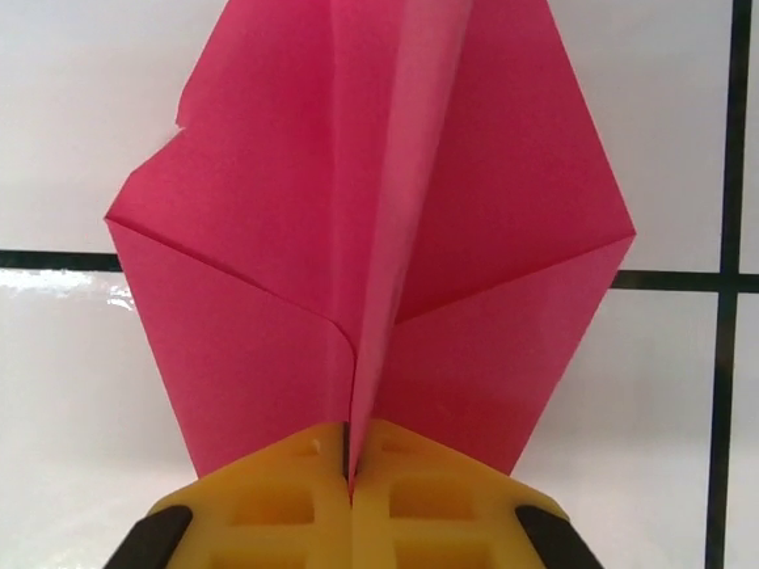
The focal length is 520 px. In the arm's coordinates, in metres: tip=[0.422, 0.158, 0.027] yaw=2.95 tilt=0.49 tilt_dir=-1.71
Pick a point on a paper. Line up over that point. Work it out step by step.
Paper: at (379, 227)
Going straight down, the gripper lands at: (351, 430)
Error right in the picture: about 0.007 m
Error up in the picture: about 0.041 m
Picture right, in the arm's axes = (cos(yaw), sin(yaw)) = (cos(2.95), sin(2.95)) = (-0.982, 0.190)
Picture up, in the arm's axes = (-sin(yaw), cos(yaw)) = (-0.190, -0.982)
Move = error right * picture right + error up * picture up = 0.007 * (-0.982, 0.190) + 0.041 * (-0.190, -0.982) = (-0.015, -0.039) m
Target = tip + move = (0.422, 0.158) + (-0.015, -0.039) = (0.407, 0.119) m
Distance to move = sqrt((-0.015)^2 + (-0.039)^2) = 0.042 m
Already lined up (within 0.02 m)? 0.042 >= 0.02, so no
